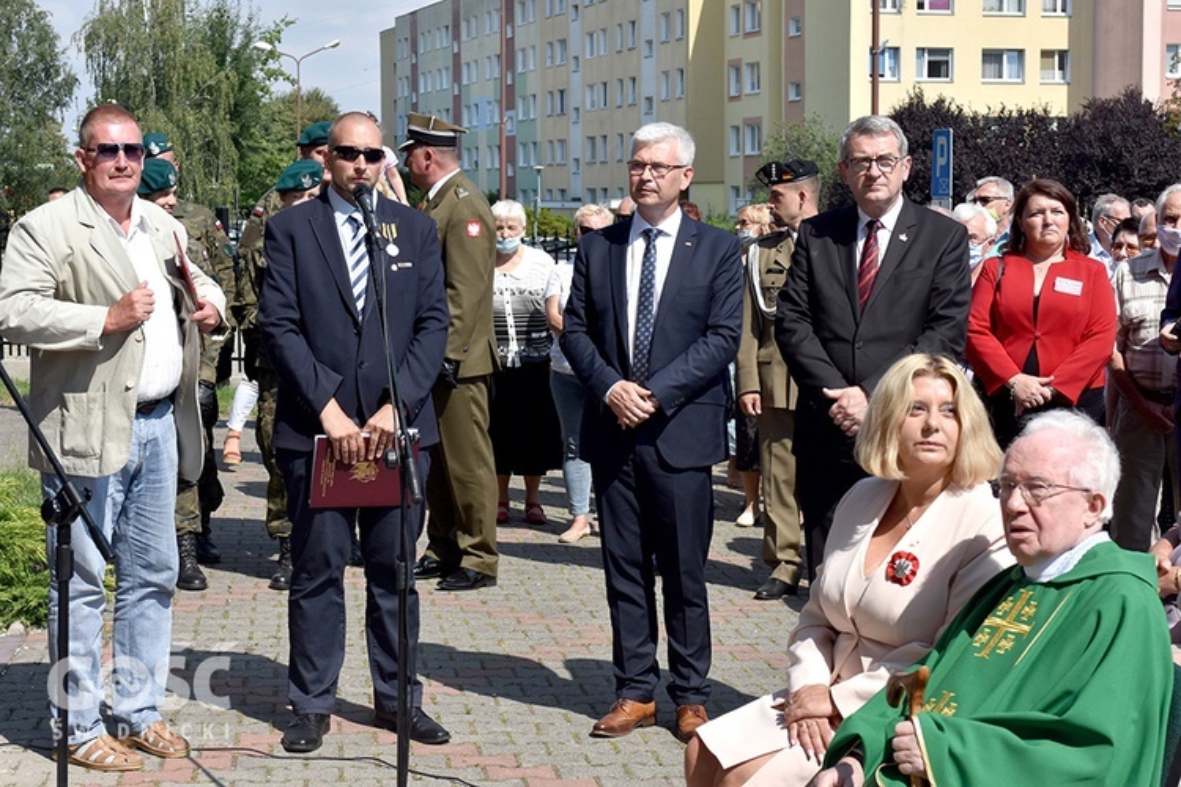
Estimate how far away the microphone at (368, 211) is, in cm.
560.2
